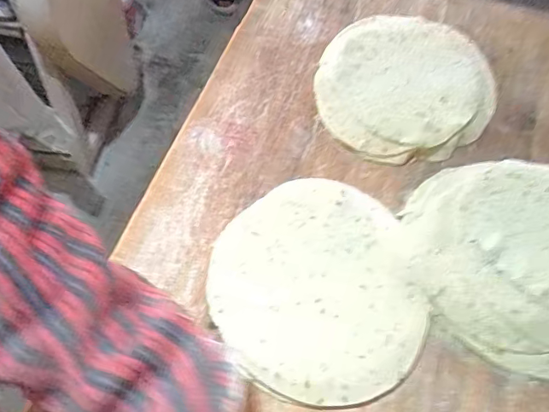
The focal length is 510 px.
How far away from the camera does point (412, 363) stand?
35.3 centimetres

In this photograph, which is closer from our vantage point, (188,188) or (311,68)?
(188,188)

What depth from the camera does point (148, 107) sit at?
1.634m

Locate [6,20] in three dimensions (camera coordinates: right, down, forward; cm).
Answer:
(-60.3, -41.7, 113.9)

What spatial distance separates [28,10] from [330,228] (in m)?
1.047

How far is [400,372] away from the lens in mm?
350

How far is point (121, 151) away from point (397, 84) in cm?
122.4

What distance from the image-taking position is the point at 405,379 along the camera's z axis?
0.350 meters

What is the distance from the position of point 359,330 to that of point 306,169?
15.0cm

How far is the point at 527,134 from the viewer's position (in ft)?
1.517

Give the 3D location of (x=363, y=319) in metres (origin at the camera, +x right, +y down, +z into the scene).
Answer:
(0.064, 0.081, 0.363)

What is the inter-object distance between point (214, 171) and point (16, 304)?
22.1 cm

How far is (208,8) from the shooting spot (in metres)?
1.868

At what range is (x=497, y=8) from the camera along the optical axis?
1.789 feet

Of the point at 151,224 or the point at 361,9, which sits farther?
the point at 361,9

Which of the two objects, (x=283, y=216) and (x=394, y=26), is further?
(x=394, y=26)

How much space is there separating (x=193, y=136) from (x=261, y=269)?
14.9 cm

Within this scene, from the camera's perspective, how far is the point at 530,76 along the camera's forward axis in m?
0.503

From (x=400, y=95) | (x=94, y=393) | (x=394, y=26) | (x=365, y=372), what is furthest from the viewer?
(x=394, y=26)

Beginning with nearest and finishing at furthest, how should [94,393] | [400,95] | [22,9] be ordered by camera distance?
[94,393] → [400,95] → [22,9]

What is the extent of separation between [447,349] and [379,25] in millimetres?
326

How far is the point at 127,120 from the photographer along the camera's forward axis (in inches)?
59.75

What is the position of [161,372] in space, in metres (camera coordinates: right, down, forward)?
(-0.055, 0.081, 0.246)
